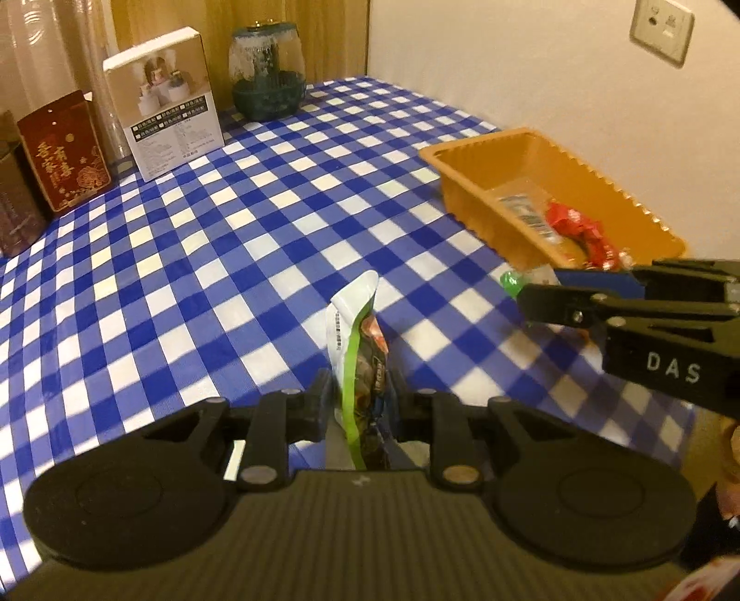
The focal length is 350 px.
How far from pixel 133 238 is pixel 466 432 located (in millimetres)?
387

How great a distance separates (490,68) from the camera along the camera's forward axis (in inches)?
18.02

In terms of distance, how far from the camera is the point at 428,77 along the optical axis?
1.858 feet

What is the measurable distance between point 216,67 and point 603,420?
27.63 inches

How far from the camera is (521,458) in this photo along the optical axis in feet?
0.200

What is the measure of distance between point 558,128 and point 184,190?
547 mm

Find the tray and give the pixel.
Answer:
(466, 204)

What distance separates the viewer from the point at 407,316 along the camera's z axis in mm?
269

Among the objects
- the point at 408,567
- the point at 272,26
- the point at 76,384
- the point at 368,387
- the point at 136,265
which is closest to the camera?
the point at 408,567

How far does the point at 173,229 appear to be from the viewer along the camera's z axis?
0.336m

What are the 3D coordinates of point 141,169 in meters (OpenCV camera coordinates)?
(-0.300, -0.169, 0.385)

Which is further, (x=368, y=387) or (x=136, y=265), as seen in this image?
(x=136, y=265)

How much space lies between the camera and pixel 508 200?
0.338 m

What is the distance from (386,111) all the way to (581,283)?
48.8 centimetres

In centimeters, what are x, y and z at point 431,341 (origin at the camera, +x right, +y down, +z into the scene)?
(5.5, 3.8, 25.4)

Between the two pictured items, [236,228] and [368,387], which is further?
[236,228]

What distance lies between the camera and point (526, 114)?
45.8 cm

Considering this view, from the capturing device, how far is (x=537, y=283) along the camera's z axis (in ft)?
0.514
